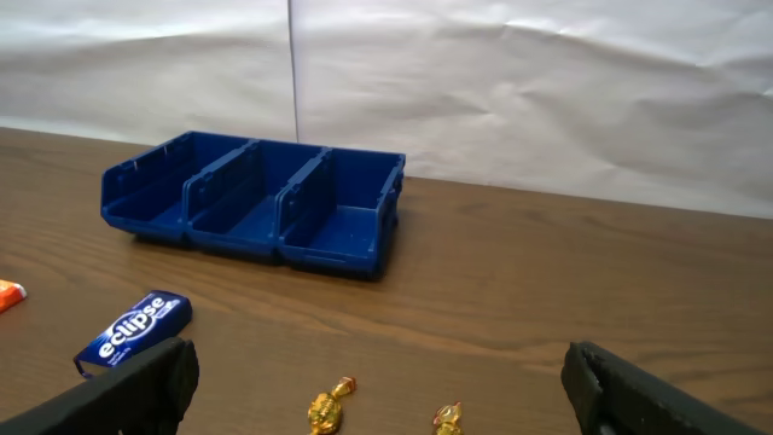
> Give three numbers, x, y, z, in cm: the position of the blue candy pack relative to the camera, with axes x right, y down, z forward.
(-17.4, 7.4, 30.1)
